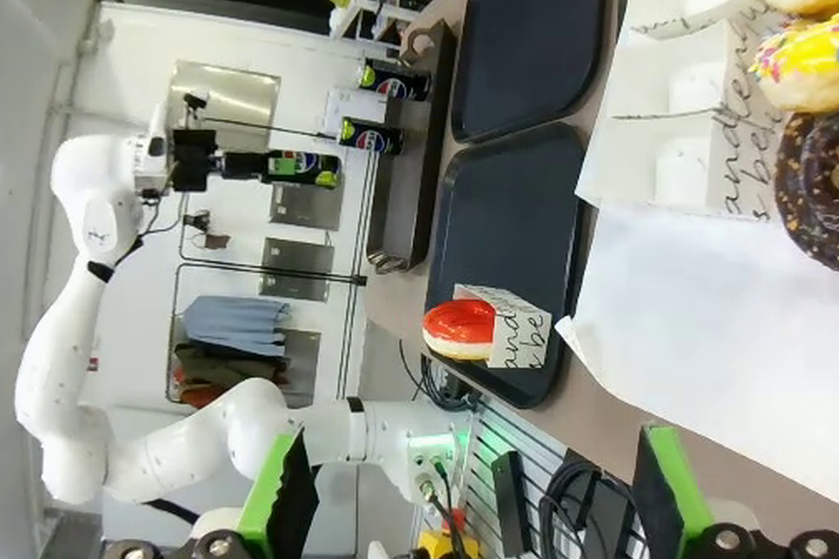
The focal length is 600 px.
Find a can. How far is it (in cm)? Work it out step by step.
Position in the image: (367, 135)
Edges: (339, 130), (401, 142)
Size in pixels = sqrt((401 - 339)^2 + (142 - 130)^2) = 63 px
Real size: about 11.1 cm
Distance from the camera = focal length * real size / size in pixels = 600 * 11.1 / 63 = 105.7 cm
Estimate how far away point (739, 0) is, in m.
0.28
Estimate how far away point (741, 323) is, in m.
0.32
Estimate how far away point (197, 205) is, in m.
3.38
